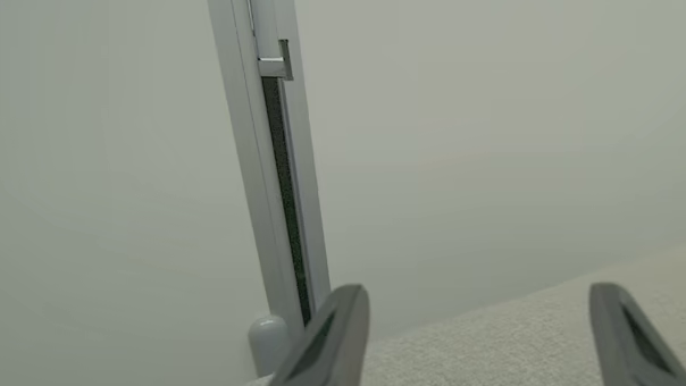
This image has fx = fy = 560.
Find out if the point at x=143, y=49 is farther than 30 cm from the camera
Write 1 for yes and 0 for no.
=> 1
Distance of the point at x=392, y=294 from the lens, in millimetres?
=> 650 mm.
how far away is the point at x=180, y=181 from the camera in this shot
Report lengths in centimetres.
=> 55.8 cm.
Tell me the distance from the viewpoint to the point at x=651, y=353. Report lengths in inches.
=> 3.0 in.
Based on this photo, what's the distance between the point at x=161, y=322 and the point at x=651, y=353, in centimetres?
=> 56.2 cm.
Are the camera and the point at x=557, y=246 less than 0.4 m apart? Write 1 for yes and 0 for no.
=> 0
